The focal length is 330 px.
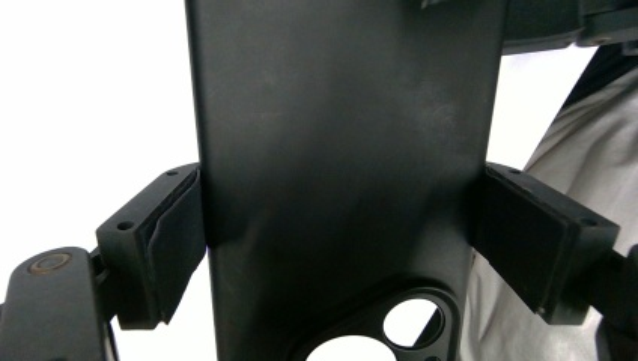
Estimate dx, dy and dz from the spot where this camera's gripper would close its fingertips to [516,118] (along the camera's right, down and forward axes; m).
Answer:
(0.115, -0.042, 0.093)

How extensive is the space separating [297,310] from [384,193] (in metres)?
0.04

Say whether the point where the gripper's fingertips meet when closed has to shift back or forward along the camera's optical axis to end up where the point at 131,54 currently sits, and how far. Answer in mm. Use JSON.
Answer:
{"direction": "forward", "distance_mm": 49}

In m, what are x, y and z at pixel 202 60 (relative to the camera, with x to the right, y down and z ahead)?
(-0.026, -0.027, 0.073)

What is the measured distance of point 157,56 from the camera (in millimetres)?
163

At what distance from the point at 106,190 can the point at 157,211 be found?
138 millimetres

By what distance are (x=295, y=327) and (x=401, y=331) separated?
0.18 meters

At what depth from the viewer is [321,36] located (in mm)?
70

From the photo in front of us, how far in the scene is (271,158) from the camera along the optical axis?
78 millimetres

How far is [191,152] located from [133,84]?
1.72 inches

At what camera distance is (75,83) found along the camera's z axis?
0.16m

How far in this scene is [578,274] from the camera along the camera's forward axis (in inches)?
2.54

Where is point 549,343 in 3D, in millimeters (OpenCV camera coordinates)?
(168, 118, 235)

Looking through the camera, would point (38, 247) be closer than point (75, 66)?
No

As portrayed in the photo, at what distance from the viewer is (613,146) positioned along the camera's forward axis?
0.753ft

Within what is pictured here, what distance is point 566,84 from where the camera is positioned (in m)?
0.20

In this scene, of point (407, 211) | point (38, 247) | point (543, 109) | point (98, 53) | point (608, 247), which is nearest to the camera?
point (608, 247)

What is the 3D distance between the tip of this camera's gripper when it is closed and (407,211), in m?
0.03

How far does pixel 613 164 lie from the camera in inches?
8.81

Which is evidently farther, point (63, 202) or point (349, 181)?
point (63, 202)

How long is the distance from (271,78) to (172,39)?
0.12 meters

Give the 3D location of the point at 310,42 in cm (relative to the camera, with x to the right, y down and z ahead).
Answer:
(-0.2, -3.0, 7.1)

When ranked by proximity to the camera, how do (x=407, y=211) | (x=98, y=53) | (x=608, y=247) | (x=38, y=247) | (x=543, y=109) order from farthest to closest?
(x=543, y=109), (x=38, y=247), (x=98, y=53), (x=407, y=211), (x=608, y=247)

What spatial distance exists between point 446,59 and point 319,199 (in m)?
0.04

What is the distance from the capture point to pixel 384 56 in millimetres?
72

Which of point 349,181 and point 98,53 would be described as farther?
point 98,53

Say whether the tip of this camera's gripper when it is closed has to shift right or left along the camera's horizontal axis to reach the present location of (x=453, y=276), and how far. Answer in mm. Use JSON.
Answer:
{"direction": "right", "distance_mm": 28}
